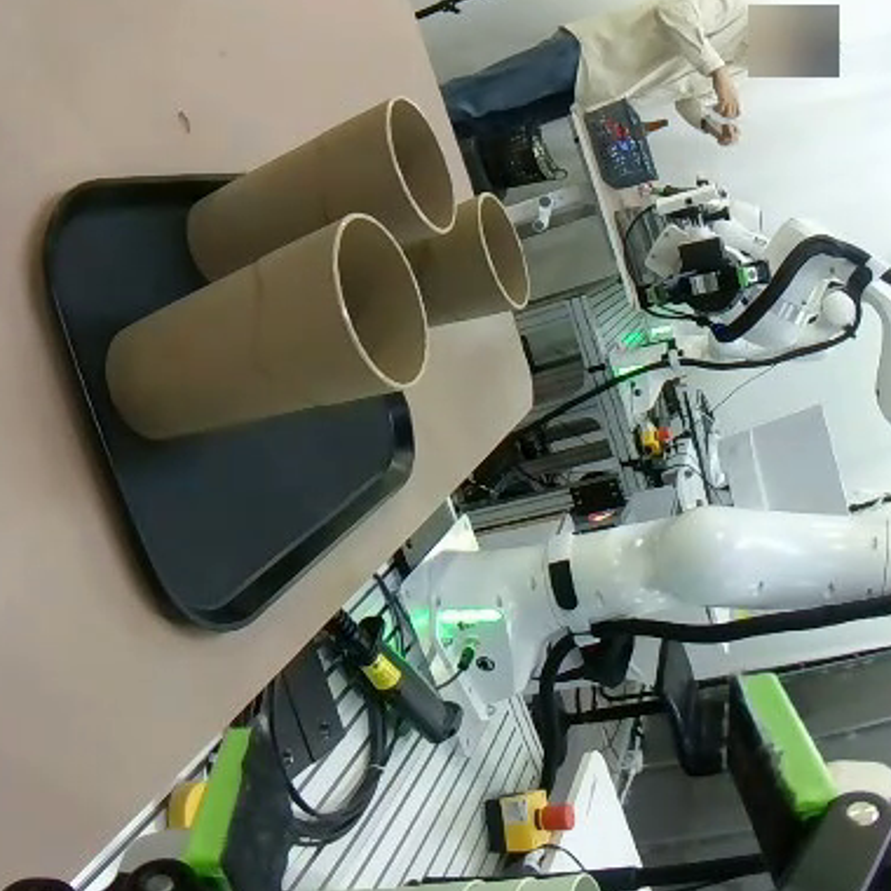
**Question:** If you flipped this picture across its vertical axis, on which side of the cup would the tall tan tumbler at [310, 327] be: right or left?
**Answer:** right

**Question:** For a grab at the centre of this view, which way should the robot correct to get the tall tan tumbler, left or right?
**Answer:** left

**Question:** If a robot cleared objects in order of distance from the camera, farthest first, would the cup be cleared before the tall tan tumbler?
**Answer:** yes

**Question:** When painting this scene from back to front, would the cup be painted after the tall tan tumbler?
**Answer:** no

